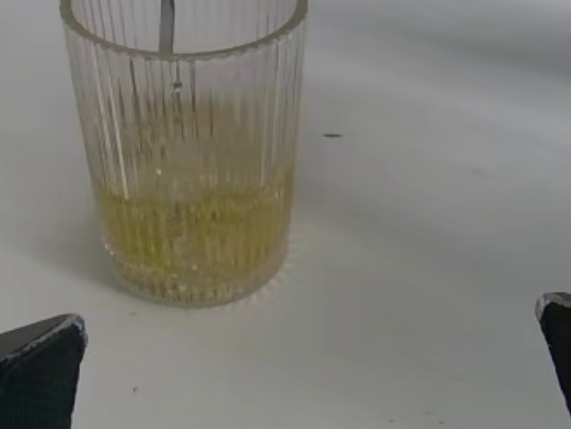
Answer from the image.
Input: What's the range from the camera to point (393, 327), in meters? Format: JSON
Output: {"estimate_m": 0.22}
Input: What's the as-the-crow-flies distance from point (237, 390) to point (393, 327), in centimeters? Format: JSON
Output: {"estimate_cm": 6}
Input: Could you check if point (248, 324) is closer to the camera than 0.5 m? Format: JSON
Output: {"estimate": true}
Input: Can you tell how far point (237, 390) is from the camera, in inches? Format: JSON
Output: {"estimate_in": 8}
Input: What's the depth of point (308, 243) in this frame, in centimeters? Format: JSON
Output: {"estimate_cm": 25}
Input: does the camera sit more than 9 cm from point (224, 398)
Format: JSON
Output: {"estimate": true}
